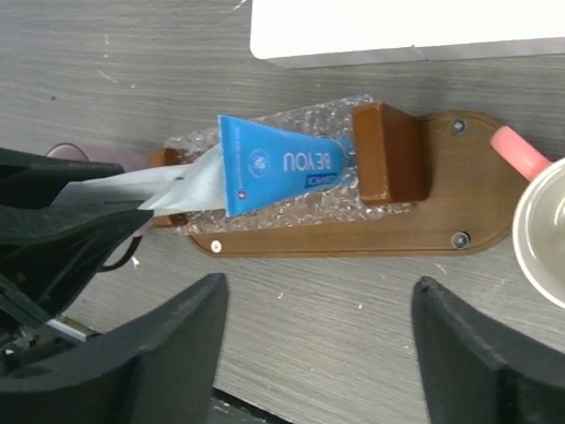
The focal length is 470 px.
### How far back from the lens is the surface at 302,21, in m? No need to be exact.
0.38

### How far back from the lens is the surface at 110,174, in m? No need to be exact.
0.28

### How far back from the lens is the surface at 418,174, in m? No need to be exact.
0.31

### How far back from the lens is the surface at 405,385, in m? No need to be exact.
0.37

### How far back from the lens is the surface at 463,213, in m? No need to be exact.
0.32

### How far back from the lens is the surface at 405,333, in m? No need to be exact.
0.37

